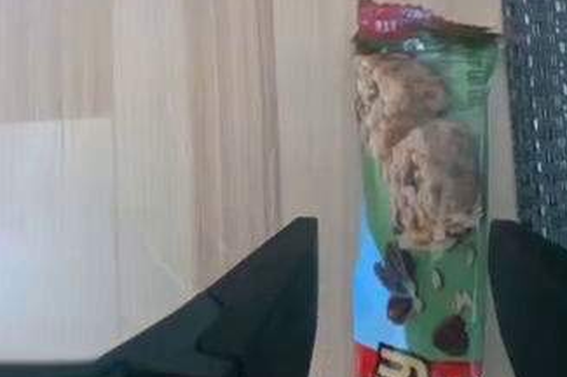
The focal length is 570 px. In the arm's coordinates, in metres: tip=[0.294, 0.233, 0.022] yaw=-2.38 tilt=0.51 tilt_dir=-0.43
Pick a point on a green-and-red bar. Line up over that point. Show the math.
Green-and-red bar: pixel (417, 243)
Where the gripper would land: (422, 247)
Gap right in the image ≈ -0.001 m
Gap up in the image ≈ 0.001 m
Image right, in the arm's axes = (cos(yaw), sin(yaw)) = (cos(-2.38), sin(-2.38)) = (-0.724, -0.690)
Image up, in the arm's axes = (-sin(yaw), cos(yaw)) = (0.690, -0.724)
Move = gap right · image right + gap up · image up = -0.001 · (-0.724, -0.690) + 0.001 · (0.690, -0.724) = (0.001, 0.000) m
New position = tip + move = (0.294, 0.233) + (0.001, 0.000) = (0.295, 0.233) m
Length of the move = √(0.001² + 0.000²) = 0.001 m
Already lined up (within 0.02 m)? 0.001 < 0.02, so yes
